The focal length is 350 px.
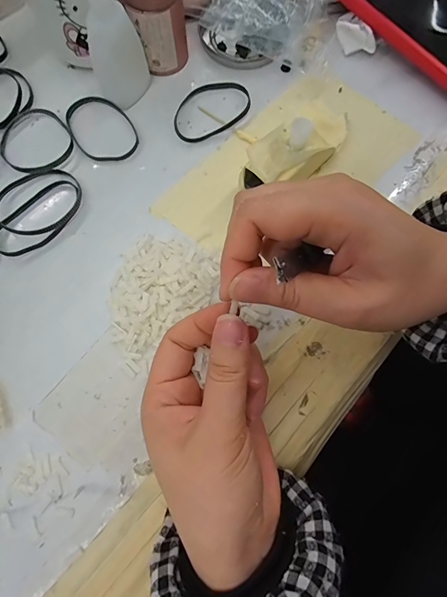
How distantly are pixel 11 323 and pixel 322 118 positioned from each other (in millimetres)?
265

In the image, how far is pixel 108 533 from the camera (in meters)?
0.214

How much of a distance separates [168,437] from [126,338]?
0.090 meters

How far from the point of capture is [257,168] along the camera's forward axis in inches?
9.44

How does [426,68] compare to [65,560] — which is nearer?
[65,560]

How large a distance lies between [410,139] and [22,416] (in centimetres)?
36.1

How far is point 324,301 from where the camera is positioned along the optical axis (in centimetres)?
15.9

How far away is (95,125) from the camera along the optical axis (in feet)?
0.959

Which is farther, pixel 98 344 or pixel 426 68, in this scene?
pixel 426 68

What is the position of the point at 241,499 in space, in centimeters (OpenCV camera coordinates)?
(0.8, 9.0, 15.8)

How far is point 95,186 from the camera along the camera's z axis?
27.6 cm

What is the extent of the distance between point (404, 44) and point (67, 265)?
325mm

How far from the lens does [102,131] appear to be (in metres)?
0.291

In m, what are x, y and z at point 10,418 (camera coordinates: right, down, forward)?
(-0.139, 0.078, 0.230)

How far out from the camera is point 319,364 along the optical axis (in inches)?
9.46

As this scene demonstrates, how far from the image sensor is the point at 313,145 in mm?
251

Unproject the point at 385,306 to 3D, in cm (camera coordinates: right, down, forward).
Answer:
(7.2, 0.3, 15.6)

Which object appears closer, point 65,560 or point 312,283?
point 312,283

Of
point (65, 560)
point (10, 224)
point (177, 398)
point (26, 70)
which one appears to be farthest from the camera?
point (26, 70)

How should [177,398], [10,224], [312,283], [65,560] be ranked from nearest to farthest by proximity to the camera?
1. [312,283]
2. [177,398]
3. [65,560]
4. [10,224]

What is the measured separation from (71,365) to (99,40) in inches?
9.08

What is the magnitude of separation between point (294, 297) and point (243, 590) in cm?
13.6

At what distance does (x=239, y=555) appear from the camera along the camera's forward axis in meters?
0.163
